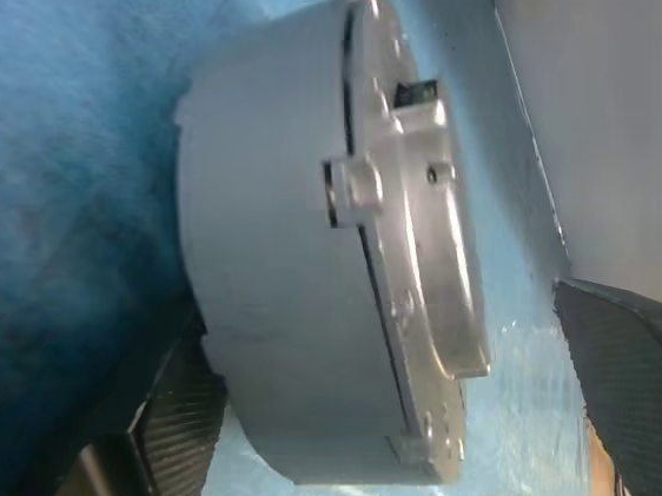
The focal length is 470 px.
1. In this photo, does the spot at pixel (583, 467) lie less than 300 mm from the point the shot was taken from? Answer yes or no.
no
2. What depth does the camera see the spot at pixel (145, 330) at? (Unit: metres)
about 0.076 m
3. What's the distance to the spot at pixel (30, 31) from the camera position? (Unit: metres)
about 0.074 m
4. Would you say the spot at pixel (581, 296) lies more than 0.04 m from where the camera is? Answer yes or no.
yes
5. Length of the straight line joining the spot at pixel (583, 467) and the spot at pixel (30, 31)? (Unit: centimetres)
about 49.3 cm
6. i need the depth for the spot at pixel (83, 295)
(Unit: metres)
about 0.077 m
